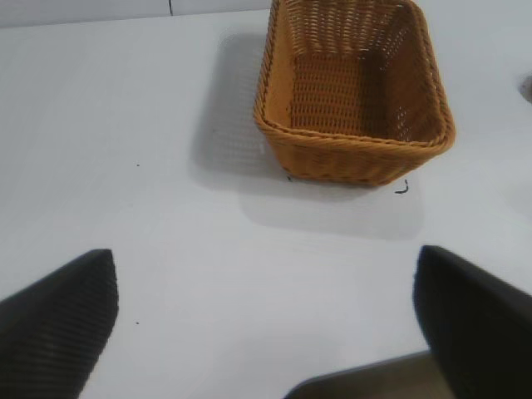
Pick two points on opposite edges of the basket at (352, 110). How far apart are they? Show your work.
Actual span ≈ 19.0 cm
Edges: (258, 92), (443, 92)
Span in pixels = 443 - 258 = 185 px
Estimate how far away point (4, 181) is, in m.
0.483
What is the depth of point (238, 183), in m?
0.499
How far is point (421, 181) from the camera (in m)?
0.514
